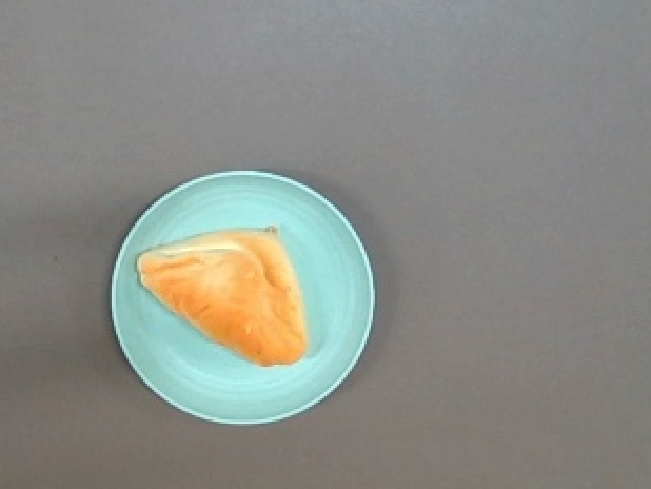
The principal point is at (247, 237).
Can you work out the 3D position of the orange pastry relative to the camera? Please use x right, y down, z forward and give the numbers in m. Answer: (-0.012, 0.034, 0.595)
